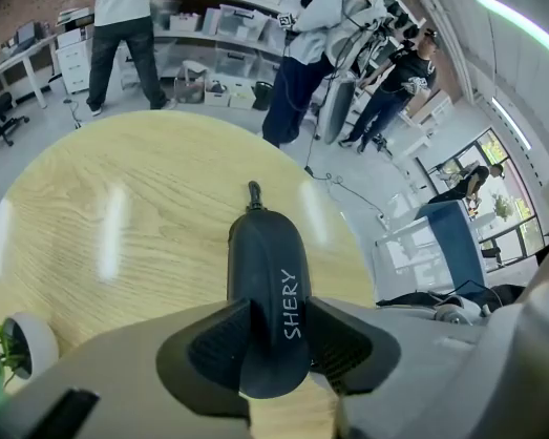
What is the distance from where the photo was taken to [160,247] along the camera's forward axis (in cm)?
13.3

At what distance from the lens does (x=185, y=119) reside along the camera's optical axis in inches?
8.09

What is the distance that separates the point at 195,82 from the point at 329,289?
1860 millimetres

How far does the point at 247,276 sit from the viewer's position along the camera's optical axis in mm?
105

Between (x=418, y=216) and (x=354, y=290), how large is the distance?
1147 mm

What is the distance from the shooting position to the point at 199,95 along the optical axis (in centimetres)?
121.1

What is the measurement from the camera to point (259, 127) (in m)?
1.398

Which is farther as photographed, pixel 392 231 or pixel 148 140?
pixel 392 231

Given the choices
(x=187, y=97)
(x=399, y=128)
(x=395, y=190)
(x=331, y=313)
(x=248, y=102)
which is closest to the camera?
(x=331, y=313)

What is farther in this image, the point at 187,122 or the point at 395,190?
the point at 395,190

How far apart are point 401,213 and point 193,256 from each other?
224.7cm

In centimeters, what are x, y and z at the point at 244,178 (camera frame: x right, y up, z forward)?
(-4.0, 5.4, 20.0)

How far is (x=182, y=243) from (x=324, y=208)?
19.4 cm

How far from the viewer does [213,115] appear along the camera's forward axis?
1.274 metres

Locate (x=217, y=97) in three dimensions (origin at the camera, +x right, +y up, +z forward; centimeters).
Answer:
(-55.4, 118.3, 126.8)

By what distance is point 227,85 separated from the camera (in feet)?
4.344

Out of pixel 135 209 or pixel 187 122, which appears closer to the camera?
pixel 135 209

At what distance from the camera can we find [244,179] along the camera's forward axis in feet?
0.655

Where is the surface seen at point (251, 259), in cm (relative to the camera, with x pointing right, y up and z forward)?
(-1.6, -2.8, 10.7)

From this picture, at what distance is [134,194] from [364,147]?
242.2 cm

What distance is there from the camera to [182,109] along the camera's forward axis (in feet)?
3.866

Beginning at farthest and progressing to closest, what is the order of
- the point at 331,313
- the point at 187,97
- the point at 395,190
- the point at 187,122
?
1. the point at 395,190
2. the point at 187,97
3. the point at 187,122
4. the point at 331,313

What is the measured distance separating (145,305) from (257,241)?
4.76 inches
